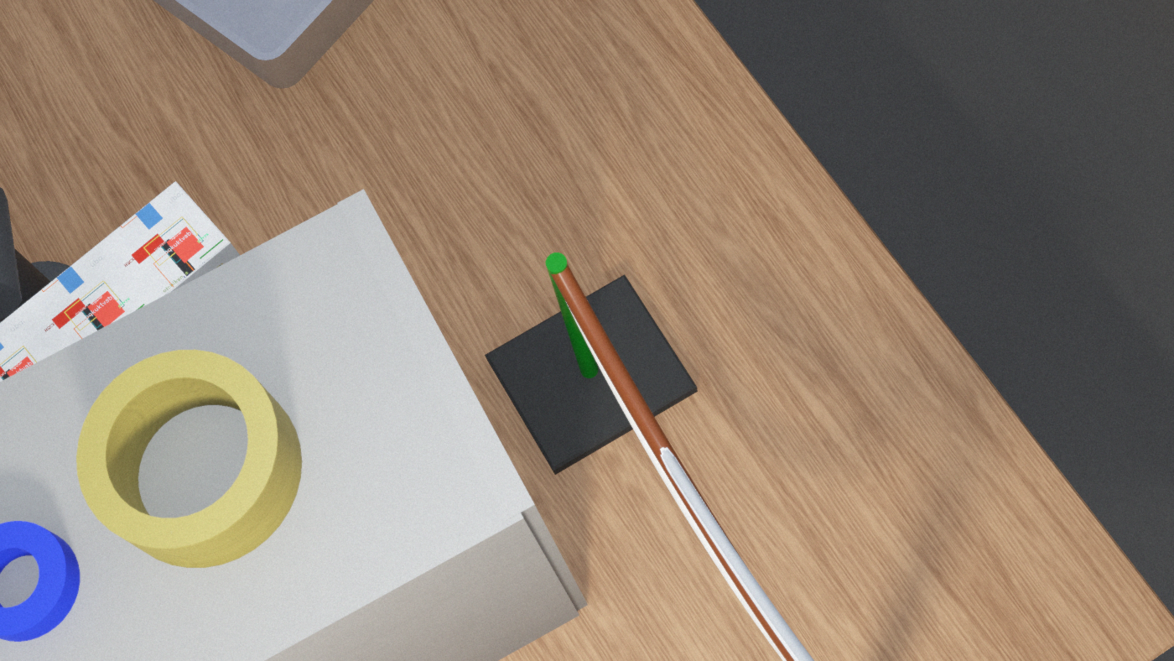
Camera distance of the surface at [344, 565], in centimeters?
86.7
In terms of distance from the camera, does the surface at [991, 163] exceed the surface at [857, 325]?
Yep.
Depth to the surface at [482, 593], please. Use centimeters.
95.4
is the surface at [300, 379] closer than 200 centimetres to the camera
Yep.
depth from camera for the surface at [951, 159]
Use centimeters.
152.1
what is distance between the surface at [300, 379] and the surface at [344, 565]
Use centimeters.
11.0
